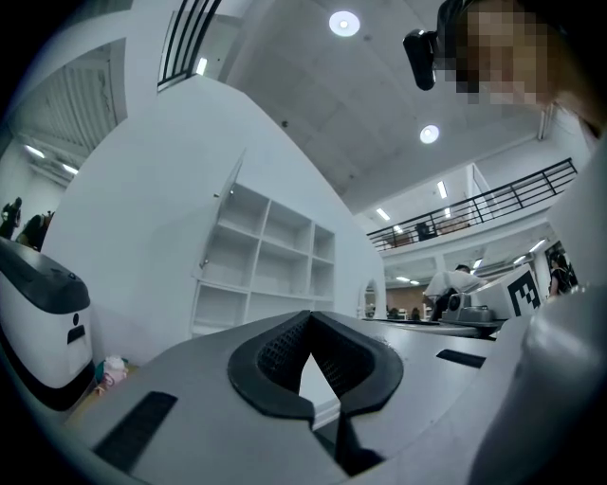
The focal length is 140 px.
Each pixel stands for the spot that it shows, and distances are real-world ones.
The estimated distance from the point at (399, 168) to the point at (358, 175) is 136 centimetres.
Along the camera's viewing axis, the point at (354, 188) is 454 centimetres out.
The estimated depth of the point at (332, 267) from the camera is 123 centimetres.
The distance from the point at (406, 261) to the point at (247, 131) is 435 centimetres.
